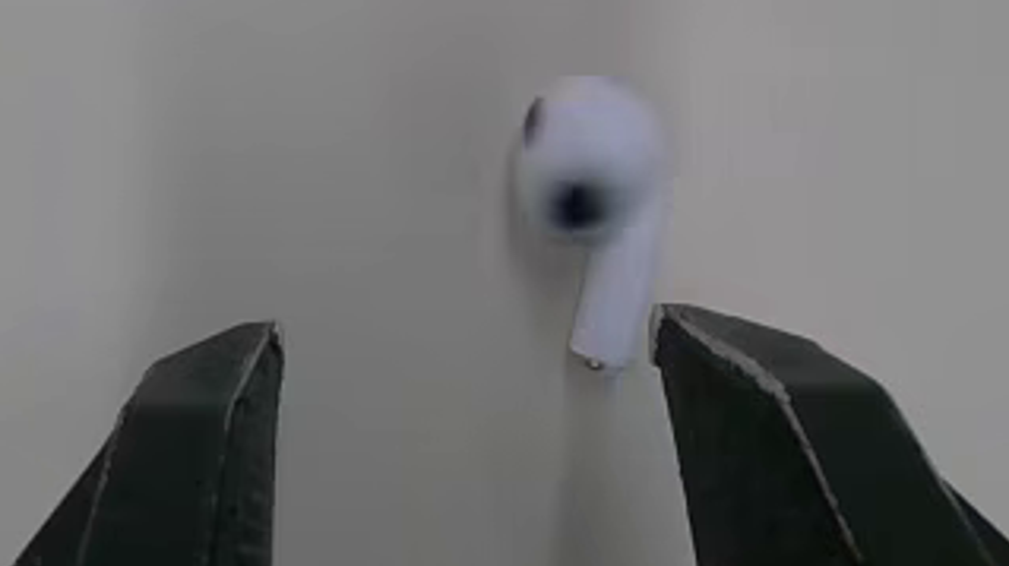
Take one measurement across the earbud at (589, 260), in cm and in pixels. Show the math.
Physical span ≈ 2.7 cm
Edges: (589, 77), (589, 365)
Apparent span = 365 - 77 = 288 px
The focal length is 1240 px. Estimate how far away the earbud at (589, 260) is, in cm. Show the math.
Depth = focal length · physical span / apparent span = 1240 · 2.7 / 288 = 11.6 cm
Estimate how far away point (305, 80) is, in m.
0.117
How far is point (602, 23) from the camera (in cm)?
11.6
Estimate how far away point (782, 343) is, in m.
0.087
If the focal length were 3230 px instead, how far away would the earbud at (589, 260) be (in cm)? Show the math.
Depth = focal length · physical span / apparent span = 3230 · 2.7 / 288 = 30.3 cm
